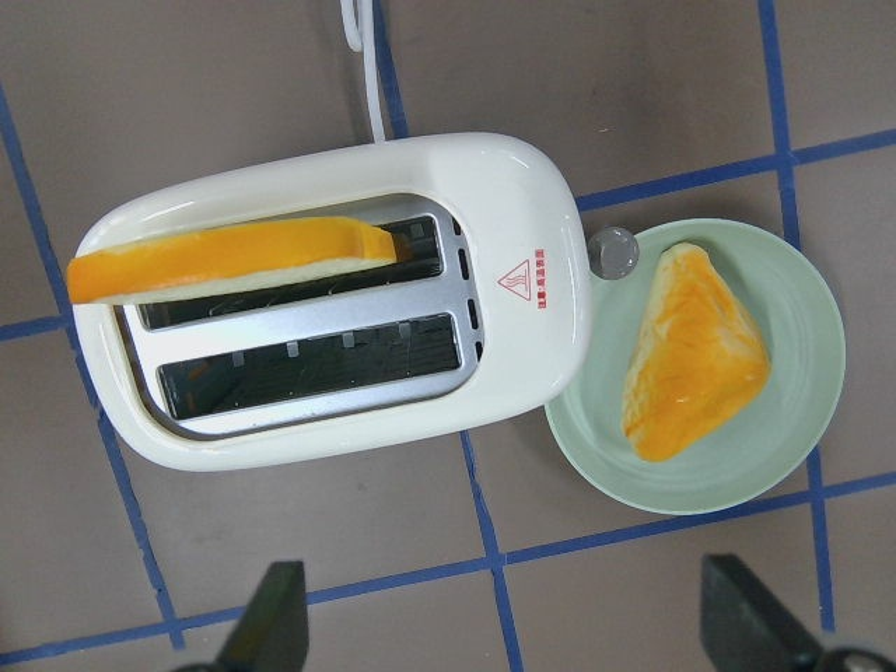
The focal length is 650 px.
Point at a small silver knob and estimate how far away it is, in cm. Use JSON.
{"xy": [613, 254], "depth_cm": 29.6}
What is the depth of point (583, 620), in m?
0.49
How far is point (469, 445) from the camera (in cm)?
45.9
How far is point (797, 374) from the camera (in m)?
0.44
